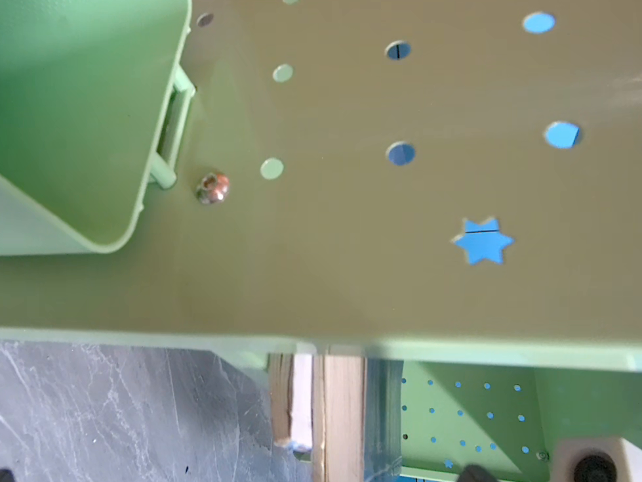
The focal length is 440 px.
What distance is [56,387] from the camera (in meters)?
0.196

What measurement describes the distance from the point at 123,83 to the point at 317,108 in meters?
0.059

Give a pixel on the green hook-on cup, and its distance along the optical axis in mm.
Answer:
(8,60), 146 mm

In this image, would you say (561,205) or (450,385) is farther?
(450,385)

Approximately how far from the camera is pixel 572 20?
0.105 metres

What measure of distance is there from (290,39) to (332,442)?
11.4cm

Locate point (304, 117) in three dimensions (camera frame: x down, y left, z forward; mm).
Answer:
(-29, 5, 111)

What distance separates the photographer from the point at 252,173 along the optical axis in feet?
0.356

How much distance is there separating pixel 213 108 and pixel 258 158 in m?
0.025

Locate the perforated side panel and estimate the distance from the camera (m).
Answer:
(511, 79), 0.102 m

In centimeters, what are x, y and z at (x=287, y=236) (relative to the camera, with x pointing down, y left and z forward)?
(-0.1, 0.8, 9.8)

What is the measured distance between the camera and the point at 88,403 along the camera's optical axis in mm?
217

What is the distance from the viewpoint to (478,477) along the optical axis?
9.9 centimetres

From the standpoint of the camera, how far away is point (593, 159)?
3.58 inches

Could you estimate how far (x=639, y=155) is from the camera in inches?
3.54

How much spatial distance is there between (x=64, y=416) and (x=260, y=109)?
18.0 cm

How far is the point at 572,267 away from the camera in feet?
0.275

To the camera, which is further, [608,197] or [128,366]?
[128,366]

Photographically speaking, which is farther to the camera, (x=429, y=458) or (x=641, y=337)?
(x=429, y=458)
